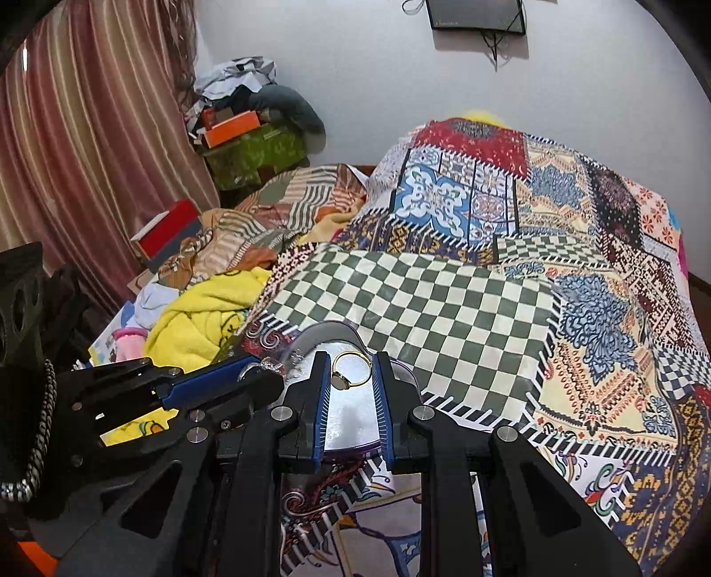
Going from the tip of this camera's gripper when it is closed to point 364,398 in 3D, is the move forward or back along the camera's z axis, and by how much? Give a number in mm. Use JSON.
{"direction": "forward", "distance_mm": 40}

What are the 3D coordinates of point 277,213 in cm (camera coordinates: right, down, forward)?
(-21.9, -25.7, 83.4)

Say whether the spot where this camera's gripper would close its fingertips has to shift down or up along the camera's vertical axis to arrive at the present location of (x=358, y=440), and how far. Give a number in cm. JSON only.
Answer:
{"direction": "down", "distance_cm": 5.0}

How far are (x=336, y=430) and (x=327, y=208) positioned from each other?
0.722 meters

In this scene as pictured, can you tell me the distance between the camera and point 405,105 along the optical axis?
1074 mm

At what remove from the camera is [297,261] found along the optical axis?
337 mm

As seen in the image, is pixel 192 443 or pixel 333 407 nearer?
pixel 192 443

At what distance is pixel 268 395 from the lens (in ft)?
0.400

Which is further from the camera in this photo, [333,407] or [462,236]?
[462,236]

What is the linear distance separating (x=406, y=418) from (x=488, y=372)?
116 mm

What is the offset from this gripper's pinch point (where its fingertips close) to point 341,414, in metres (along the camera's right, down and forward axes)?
(-0.005, 0.041, 0.034)

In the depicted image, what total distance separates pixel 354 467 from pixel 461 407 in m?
0.081

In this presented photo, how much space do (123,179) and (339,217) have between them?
1.429m

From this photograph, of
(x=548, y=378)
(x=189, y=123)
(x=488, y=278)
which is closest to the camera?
(x=548, y=378)

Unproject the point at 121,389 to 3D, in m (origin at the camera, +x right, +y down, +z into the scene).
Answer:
(-0.112, 0.047, 0.096)

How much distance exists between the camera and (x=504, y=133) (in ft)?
1.494

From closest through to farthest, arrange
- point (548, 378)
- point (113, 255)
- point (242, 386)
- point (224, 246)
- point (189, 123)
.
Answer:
point (242, 386) < point (548, 378) < point (224, 246) < point (113, 255) < point (189, 123)

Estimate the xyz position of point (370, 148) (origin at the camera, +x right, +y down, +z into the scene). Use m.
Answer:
(0.130, -0.795, 1.352)

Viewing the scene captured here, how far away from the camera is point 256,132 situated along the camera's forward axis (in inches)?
45.56

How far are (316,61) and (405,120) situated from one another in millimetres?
582

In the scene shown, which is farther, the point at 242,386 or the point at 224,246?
the point at 224,246

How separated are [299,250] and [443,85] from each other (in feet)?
3.781

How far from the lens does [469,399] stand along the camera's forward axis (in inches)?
6.31

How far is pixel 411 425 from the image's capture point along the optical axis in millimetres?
74

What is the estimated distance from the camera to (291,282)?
0.265 m

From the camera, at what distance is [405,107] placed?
1.085 metres

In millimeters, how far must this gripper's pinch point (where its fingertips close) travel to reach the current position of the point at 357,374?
57
